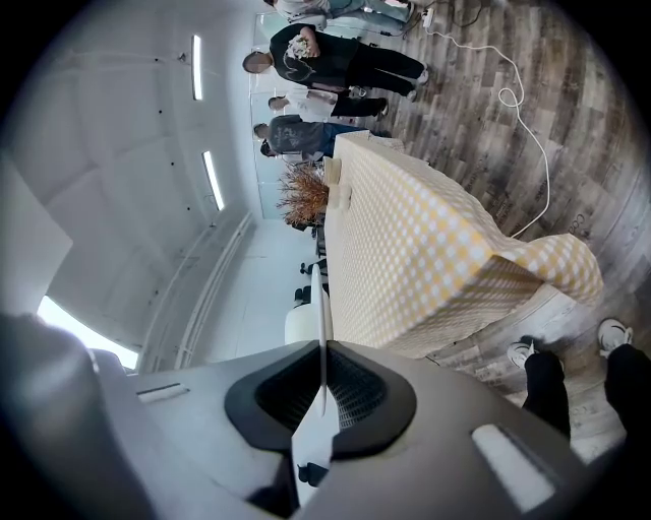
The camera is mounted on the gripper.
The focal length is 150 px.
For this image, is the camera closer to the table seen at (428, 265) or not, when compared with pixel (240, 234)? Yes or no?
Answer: yes
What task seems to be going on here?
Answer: It isn't clear, as the gripper is near a cloth-covered table but isn't plainly handling anything.
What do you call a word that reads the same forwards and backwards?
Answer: It is called a palindrome.
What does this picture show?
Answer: It is a sideways wide-angle view from a gripper camera of a room with a table under a yellow and white checked cloth, with several people standing beyond it.
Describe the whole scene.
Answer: A fisheye camera, turned on its side, looks past a grey gripper at a table covered with a yellow and white checked cloth. Several people stand beyond the table near a bunch of reddish-brown dried branches, and someone's legs in dark trousers and light shoes are visible close by. The room has a wood-look floor with a white cable on it, pale walls and bright ceiling lights.
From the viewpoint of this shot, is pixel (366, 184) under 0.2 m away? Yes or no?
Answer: no
